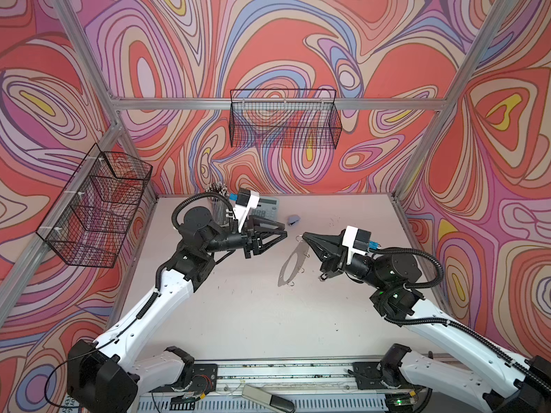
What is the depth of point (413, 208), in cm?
116.7
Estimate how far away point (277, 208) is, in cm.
117.4
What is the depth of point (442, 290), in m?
0.986
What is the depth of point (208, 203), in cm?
103.4
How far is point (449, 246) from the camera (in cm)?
93.2
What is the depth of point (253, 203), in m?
0.548
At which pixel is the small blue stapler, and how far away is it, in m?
(296, 218), 1.137 m
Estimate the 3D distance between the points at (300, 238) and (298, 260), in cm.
9.0
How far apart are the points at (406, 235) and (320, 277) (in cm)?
46.3
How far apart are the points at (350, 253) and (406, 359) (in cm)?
37.2
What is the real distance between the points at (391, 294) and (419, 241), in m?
0.740
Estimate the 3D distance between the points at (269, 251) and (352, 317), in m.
0.476
